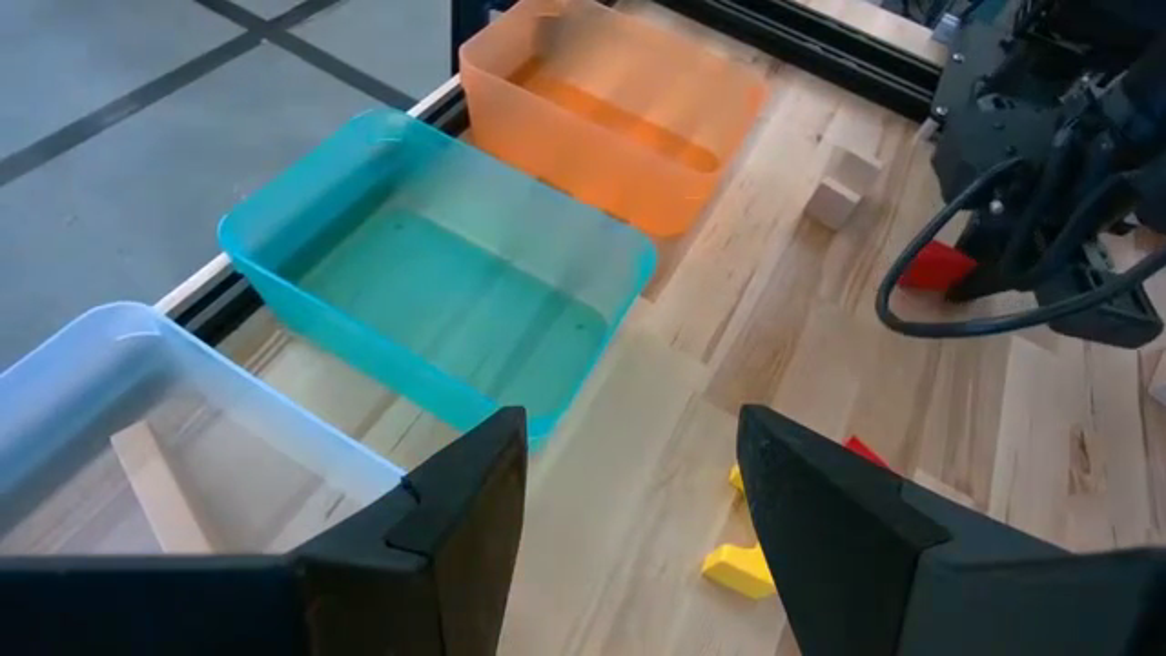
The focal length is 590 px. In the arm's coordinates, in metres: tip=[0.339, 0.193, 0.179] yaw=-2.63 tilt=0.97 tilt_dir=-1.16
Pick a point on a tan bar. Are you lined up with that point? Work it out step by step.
Tan bar: at (155, 502)
Going straight down, the gripper lands at: (547, 617)
Offset right in the image: about -0.168 m
Offset up in the image: about 0.036 m
Image right, in the arm's axes = (cos(yaw), sin(yaw)) = (cos(-2.63), sin(-2.63)) = (-0.872, -0.490)
Image up, in the arm's axes = (-sin(yaw), cos(yaw)) = (0.490, -0.872)
Move = offset right * image right + offset up * image up = -0.168 * (-0.872, -0.490) + 0.036 * (0.490, -0.872) = (0.164, 0.051) m
Goal = tip + move = (0.339, 0.193) + (0.164, 0.051) = (0.503, 0.244) m
Distance to move = sqrt(0.164^2 + 0.051^2) = 0.172 m
Lined up (within 0.02 m)? 0.172 >= 0.02, so no
